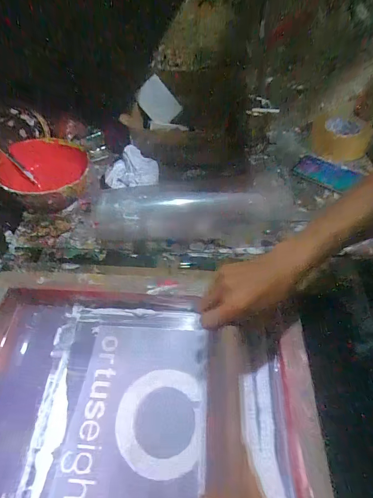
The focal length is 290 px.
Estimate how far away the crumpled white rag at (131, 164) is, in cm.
60.8
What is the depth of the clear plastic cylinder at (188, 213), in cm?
52.9
